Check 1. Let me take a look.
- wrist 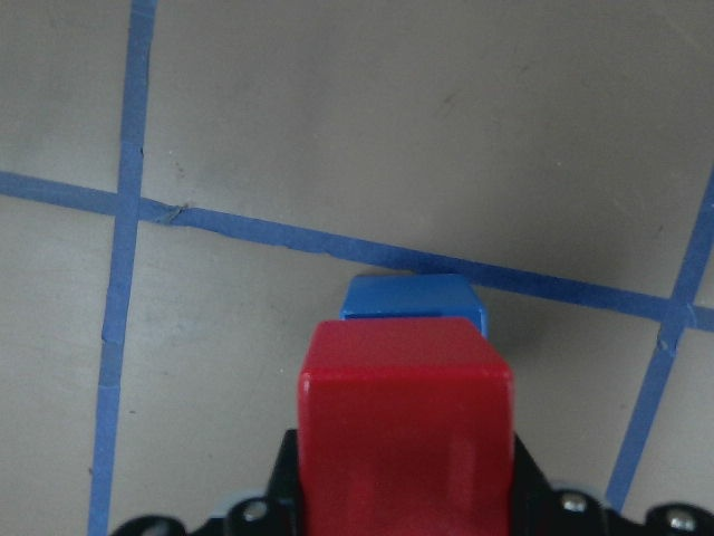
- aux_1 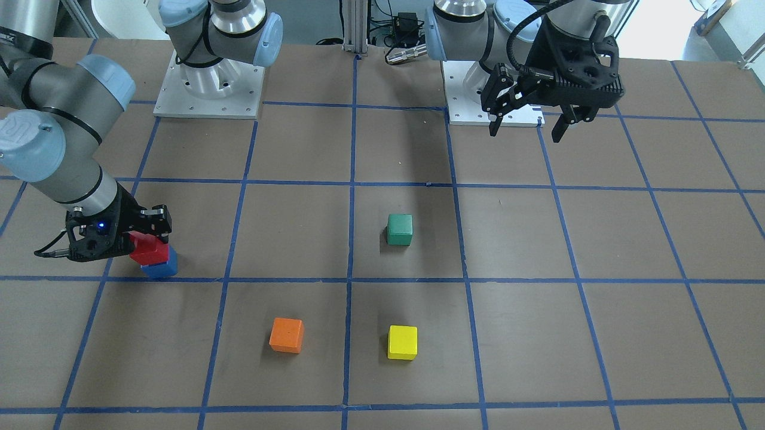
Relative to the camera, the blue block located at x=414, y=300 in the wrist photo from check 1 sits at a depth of 180 mm.
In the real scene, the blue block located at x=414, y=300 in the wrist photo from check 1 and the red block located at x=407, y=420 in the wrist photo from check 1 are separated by 66 mm, point to point.
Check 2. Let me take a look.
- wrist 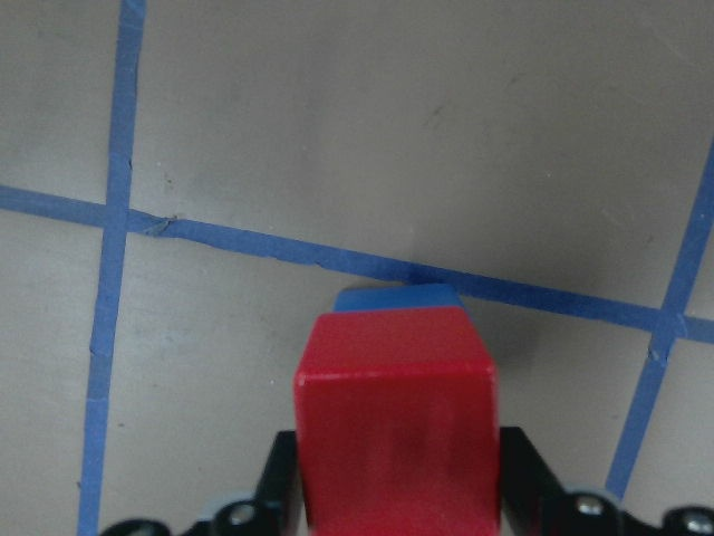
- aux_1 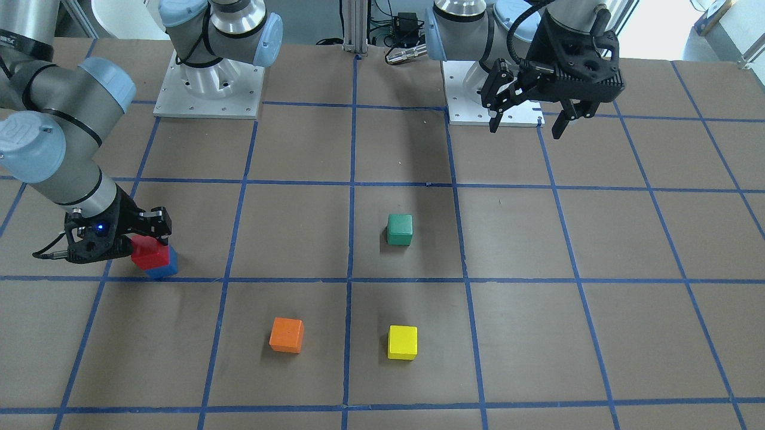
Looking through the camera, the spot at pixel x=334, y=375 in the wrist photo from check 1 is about 120 mm away.
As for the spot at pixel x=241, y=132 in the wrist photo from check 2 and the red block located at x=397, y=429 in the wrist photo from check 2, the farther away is the spot at pixel x=241, y=132 in the wrist photo from check 2.
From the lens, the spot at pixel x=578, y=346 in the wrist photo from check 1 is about 222 mm away.
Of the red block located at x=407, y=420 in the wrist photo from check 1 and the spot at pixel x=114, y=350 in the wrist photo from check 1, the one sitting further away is the spot at pixel x=114, y=350 in the wrist photo from check 1.
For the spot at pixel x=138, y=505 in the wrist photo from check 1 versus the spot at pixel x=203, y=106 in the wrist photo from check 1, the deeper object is the spot at pixel x=138, y=505 in the wrist photo from check 1.
